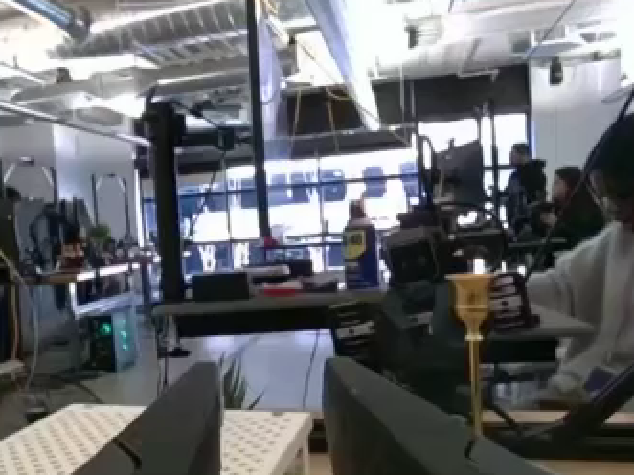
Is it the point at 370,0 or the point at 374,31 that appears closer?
the point at 370,0

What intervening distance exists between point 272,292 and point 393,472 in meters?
1.186

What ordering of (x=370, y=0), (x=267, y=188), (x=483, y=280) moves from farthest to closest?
(x=370, y=0), (x=267, y=188), (x=483, y=280)

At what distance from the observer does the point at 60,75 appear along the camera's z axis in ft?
15.080

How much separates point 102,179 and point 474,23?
2988mm

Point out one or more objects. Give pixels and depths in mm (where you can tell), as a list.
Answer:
- white perforated rack (35,460): 391 mm
- gold candle holder (470,336)

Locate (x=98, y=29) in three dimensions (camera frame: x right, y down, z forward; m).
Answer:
(-1.417, -1.350, 3.903)

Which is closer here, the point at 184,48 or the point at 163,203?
the point at 163,203

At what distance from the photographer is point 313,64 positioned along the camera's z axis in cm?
479.9

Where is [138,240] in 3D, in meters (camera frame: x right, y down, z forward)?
(-1.422, 0.021, 4.783)

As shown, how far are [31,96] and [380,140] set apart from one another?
8.873 ft

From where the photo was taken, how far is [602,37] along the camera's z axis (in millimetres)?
5138

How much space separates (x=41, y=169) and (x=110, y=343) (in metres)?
1.534

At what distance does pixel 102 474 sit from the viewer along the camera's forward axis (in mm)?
62

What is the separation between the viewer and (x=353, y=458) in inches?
3.51

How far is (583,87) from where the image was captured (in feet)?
17.057

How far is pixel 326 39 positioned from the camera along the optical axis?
4.020 metres

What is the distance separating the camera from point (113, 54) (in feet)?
13.452
